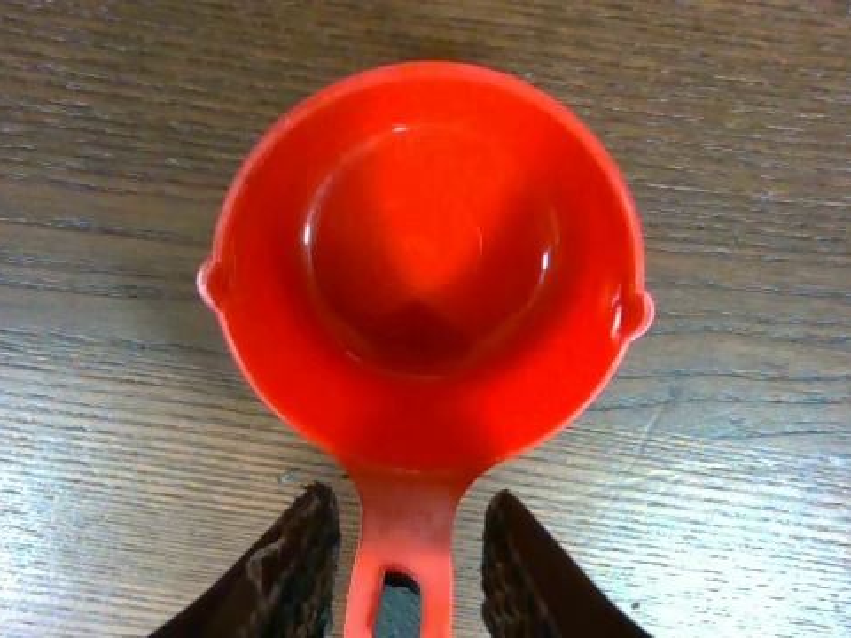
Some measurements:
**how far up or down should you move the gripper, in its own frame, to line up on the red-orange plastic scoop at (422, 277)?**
0.033 metres up.

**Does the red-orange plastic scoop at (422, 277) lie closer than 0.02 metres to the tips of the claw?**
No.

